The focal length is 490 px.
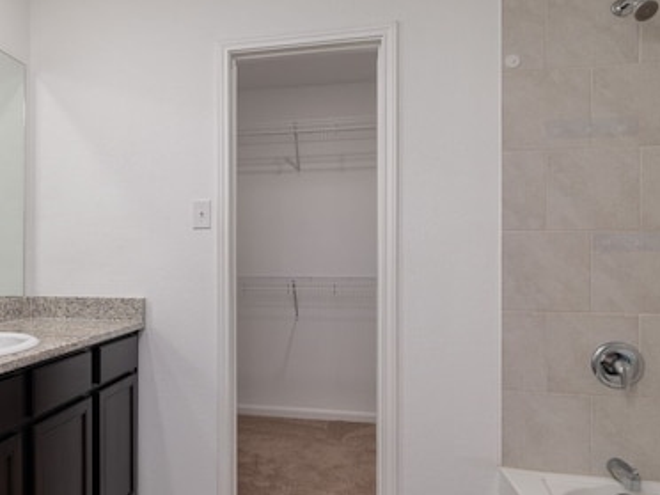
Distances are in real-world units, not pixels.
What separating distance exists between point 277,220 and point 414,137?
5.83 feet

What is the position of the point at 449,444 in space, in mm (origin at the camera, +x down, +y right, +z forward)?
(739, 427, 1935)

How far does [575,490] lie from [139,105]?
217 centimetres

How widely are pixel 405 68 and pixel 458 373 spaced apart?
3.81ft

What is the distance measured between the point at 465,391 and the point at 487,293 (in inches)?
14.6

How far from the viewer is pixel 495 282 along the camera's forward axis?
1947mm

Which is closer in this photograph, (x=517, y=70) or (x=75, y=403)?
(x=75, y=403)

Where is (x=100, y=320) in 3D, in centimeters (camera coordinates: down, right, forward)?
(31, -98, 194)

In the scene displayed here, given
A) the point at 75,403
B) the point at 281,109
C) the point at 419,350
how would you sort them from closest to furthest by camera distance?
1. the point at 75,403
2. the point at 419,350
3. the point at 281,109

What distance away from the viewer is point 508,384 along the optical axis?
1940 millimetres

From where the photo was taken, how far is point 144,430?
6.42ft

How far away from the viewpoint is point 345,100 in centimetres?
353

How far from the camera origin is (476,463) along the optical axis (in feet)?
6.34

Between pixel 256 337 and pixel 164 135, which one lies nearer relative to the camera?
pixel 164 135

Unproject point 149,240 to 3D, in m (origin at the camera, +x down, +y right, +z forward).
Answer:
(-0.03, -0.76, 1.98)

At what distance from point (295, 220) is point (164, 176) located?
1647 millimetres

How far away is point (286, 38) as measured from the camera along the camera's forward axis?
197cm

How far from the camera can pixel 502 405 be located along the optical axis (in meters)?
1.94

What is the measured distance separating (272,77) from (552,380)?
2444mm

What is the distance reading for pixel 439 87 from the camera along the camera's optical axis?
1959 mm

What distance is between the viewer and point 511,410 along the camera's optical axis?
6.35ft

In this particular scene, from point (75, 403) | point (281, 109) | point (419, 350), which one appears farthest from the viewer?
point (281, 109)

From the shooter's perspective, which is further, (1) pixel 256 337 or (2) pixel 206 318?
(1) pixel 256 337
